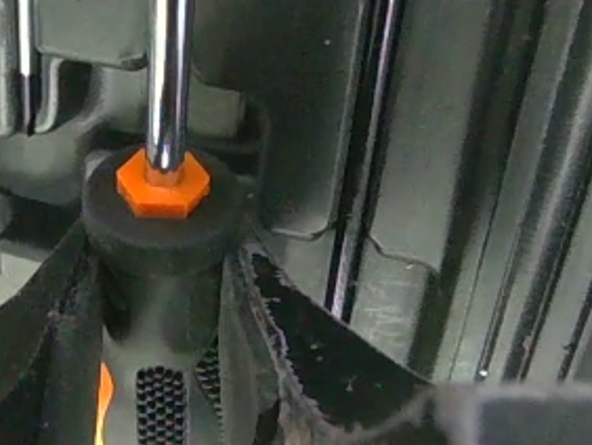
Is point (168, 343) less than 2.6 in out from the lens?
no
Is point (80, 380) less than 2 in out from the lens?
no
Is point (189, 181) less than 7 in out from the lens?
yes
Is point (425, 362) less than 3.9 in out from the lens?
no
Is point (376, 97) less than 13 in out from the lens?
yes
